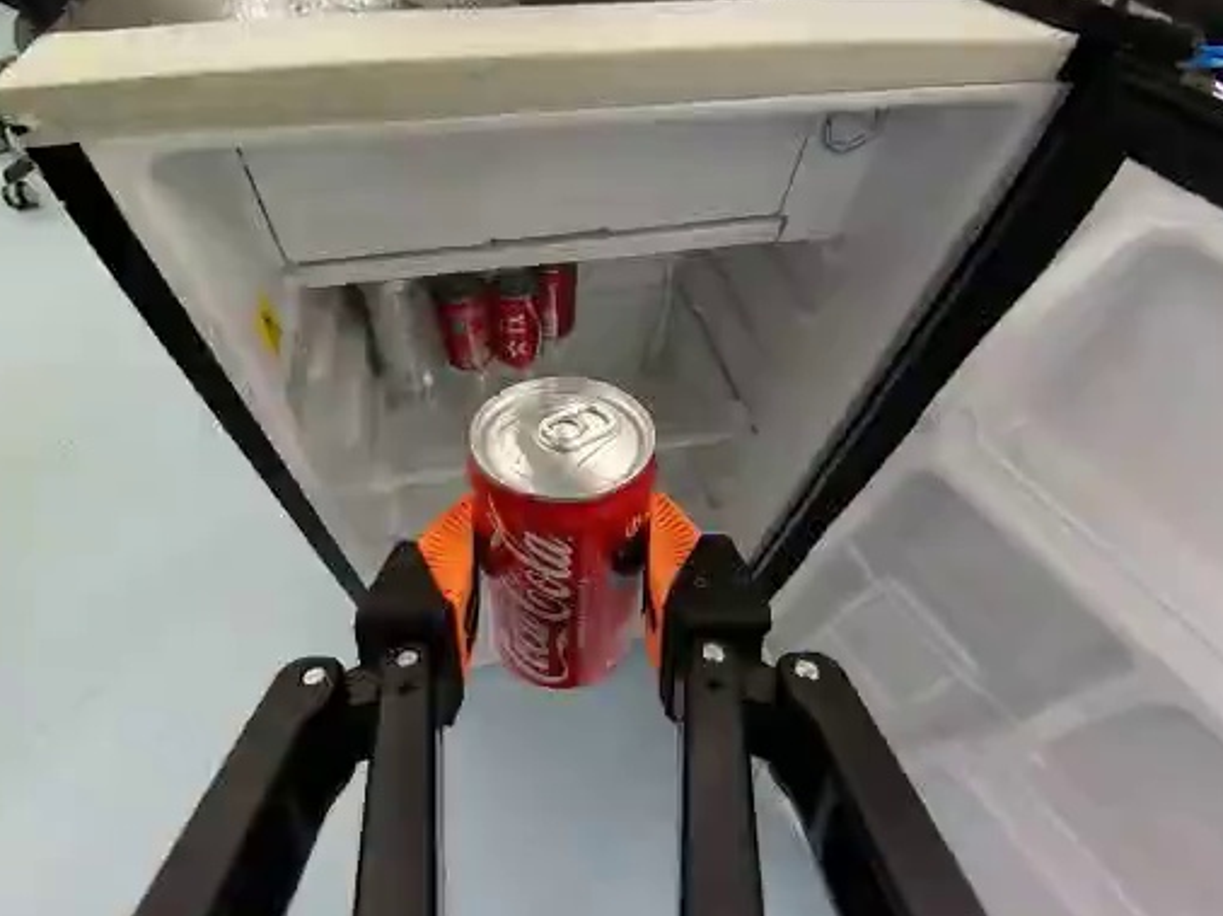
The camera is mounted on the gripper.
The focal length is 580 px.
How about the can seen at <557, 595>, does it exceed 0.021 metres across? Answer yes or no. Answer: Yes
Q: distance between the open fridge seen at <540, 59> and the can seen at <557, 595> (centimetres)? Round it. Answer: It's about 19 centimetres.
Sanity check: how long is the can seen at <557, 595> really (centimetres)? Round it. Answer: That's around 9 centimetres.
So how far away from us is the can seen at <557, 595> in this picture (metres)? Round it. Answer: Close to 0.14 metres.
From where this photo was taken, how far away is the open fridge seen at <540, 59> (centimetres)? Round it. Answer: It's about 22 centimetres away.
